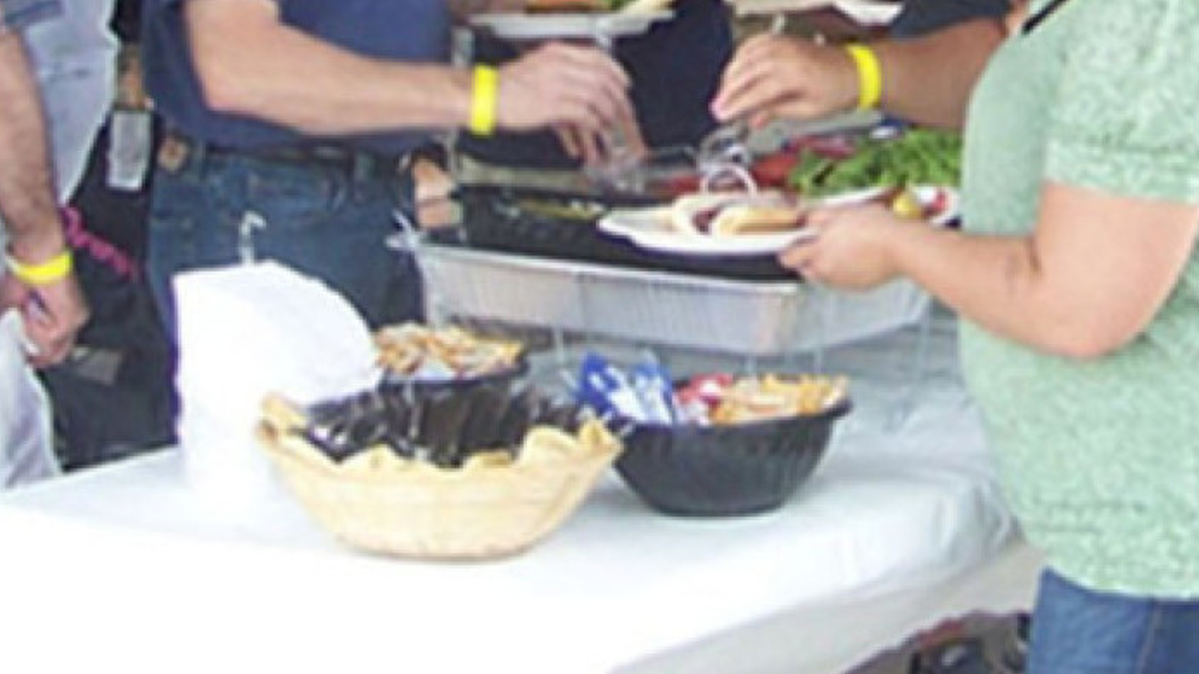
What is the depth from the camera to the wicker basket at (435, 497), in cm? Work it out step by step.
Edge pixels: (268, 454), (617, 456)
True size across the view ≈ 25.3 cm
Size in pixels = sqrt((617 - 268)^2 + (456 - 454)^2) = 349 px
Focal length ≈ 2640 px
Depth = focal length * true size / size in pixels = 2640 * 25.3 / 349 = 191.4 cm
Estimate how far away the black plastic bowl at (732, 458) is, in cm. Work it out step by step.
Edge pixels: (615, 468), (830, 442)
True size across the view ≈ 16.9 cm
Size in pixels = sqrt((830 - 615)^2 + (468 - 442)^2) = 217 px
Depth = focal length * true size / size in pixels = 2640 * 16.9 / 217 = 205.6 cm
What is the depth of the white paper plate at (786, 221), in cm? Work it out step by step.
Edge pixels: (598, 228), (958, 217)
True size across the view ≈ 30.3 cm
Size in pixels = sqrt((958 - 598)^2 + (228 - 217)^2) = 360 px
Depth = focal length * true size / size in pixels = 2640 * 30.3 / 360 = 222.2 cm
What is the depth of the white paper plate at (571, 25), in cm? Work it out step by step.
Edge pixels: (469, 21), (668, 21)
True size across the view ≈ 21.6 cm
Size in pixels = 668 - 469 = 199 px
Depth = focal length * true size / size in pixels = 2640 * 21.6 / 199 = 286.6 cm
